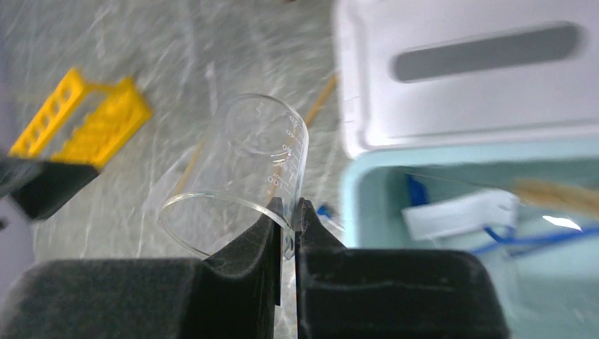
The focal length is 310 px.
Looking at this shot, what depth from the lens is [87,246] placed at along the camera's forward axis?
583 millimetres

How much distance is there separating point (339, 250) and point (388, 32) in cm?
35.3

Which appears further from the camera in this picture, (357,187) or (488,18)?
(488,18)

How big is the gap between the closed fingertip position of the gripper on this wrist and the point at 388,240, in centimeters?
18.9

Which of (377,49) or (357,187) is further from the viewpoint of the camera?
(377,49)

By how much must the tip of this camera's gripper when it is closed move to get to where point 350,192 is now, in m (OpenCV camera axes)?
(0.040, 0.000, 0.087)

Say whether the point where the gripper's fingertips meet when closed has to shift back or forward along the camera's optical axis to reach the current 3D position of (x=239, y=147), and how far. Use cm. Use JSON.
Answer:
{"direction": "forward", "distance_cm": 3.5}

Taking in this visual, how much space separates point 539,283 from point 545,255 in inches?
1.23

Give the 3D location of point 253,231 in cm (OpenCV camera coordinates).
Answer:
(-1.7, 2.1, 10.0)

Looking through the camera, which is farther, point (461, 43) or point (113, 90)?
point (113, 90)

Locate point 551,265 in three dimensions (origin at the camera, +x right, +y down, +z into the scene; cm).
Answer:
(25.2, 9.9, 31.0)

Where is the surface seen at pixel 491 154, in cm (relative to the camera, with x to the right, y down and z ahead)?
(12.2, -0.9, 19.9)

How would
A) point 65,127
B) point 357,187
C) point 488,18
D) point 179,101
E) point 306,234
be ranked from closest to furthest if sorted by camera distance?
point 306,234 → point 357,187 → point 488,18 → point 179,101 → point 65,127

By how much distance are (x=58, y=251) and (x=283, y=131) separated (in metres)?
0.675

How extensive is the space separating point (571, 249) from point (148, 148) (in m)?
0.572

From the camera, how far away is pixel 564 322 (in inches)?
12.21

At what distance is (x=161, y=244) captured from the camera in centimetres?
51.0

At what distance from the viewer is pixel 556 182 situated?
0.273 m

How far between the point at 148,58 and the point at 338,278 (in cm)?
55.2

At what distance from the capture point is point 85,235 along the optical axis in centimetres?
58.2

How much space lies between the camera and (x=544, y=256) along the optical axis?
311 millimetres

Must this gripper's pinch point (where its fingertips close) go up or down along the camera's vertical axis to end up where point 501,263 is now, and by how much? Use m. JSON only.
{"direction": "down", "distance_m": 0.084}

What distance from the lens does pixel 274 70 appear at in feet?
1.338

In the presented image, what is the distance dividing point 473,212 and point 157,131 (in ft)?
1.507

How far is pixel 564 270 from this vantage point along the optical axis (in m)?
0.307

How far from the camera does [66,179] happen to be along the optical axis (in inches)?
11.47

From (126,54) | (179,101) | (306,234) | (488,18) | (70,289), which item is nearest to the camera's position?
(70,289)
